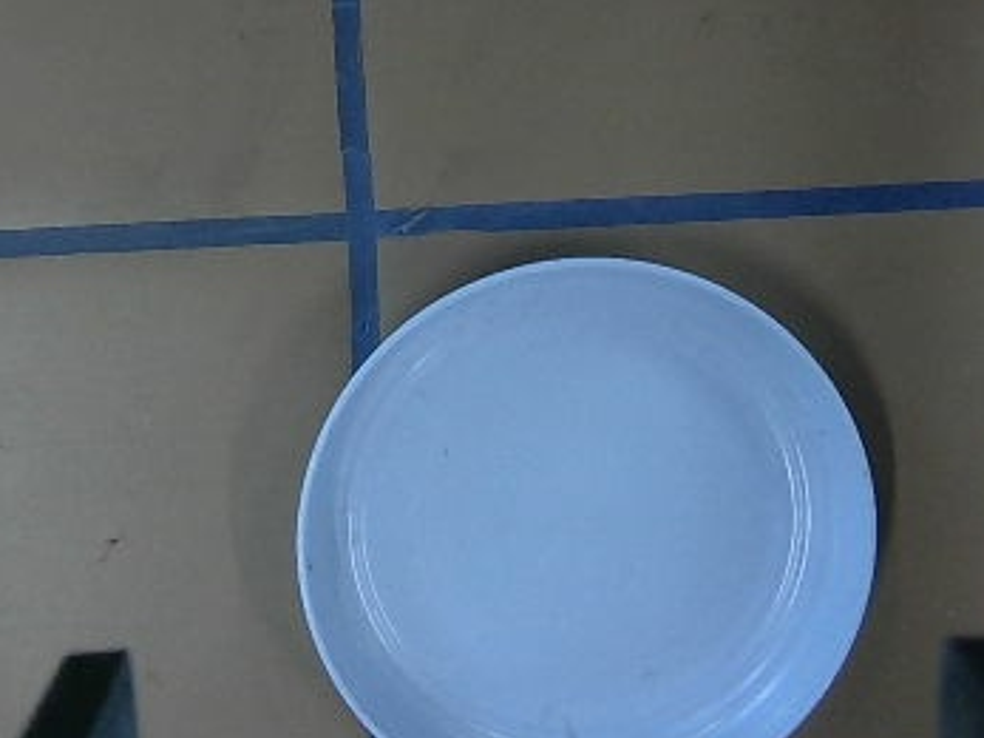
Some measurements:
Query: Along the approach axis only, how far from the fingertips to the blue plate at (585, 503)? (in inches) A rough figure will do. Use a full sentence.
Result: Projected onto the approach axis, the distance from the fingertips to the blue plate at (585, 503) comes to 12 in.
Query: Looking at the image, is the blue plate at (585, 503) situated on the gripper's left or right? Use a full sentence.
Result: For alignment with the blue plate at (585, 503), the direction of travel is right.
